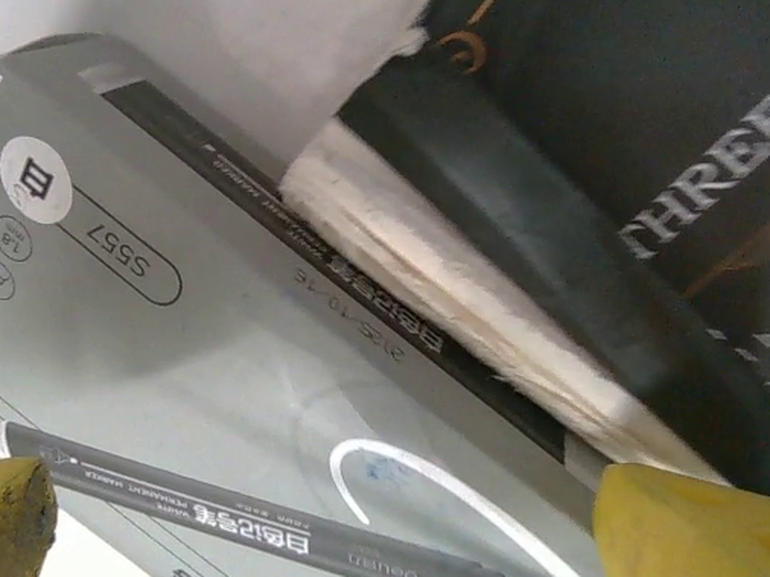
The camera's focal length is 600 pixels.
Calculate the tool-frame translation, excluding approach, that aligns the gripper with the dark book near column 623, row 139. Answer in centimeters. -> Shift 4.0 centimeters right and 5.2 centimeters up.
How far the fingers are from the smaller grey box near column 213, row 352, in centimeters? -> Close to 2.8 centimeters.
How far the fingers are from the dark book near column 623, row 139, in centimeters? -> Close to 6.7 centimeters.
